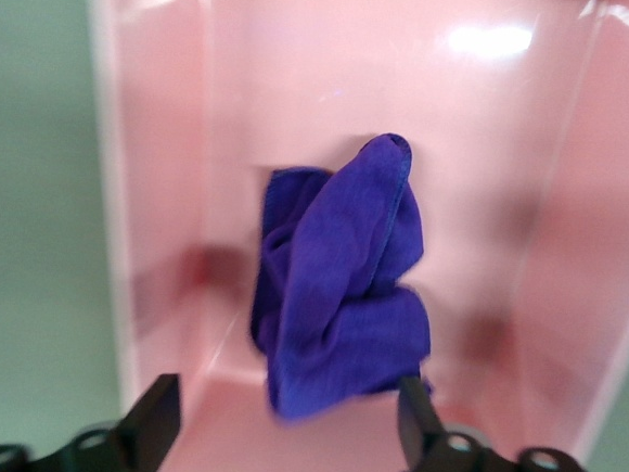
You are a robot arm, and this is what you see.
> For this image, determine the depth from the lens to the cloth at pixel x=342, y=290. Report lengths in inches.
Around 9.6 in.
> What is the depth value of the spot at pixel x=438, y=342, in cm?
Around 31.1 cm.
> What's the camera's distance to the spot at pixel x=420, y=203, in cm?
Around 27.5 cm.
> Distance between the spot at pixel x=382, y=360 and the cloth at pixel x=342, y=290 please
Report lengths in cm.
Around 6.4 cm.
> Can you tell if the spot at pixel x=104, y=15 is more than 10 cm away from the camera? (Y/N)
Y.
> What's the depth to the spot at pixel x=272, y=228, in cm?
Around 27.5 cm.
